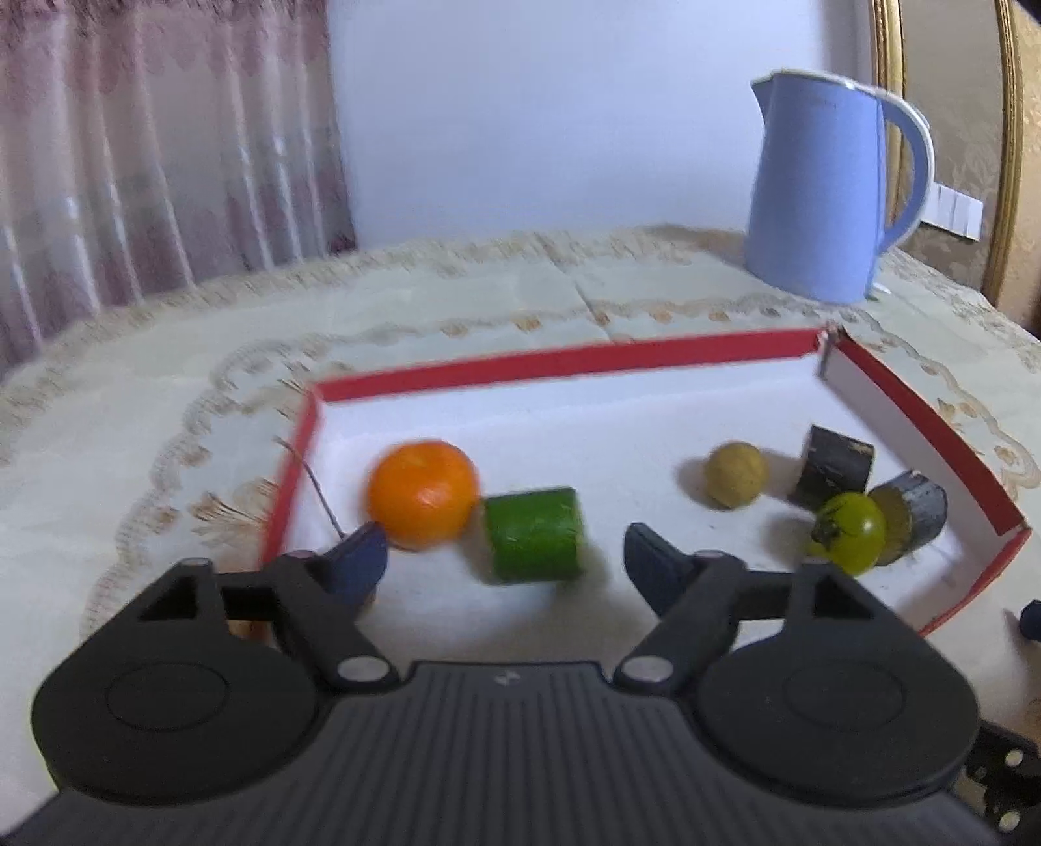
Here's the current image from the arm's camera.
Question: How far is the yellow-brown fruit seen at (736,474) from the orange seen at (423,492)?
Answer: approximately 12.4cm

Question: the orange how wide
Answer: approximately 4.5cm

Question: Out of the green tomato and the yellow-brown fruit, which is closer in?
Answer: the green tomato

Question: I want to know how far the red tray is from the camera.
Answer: approximately 24.7cm

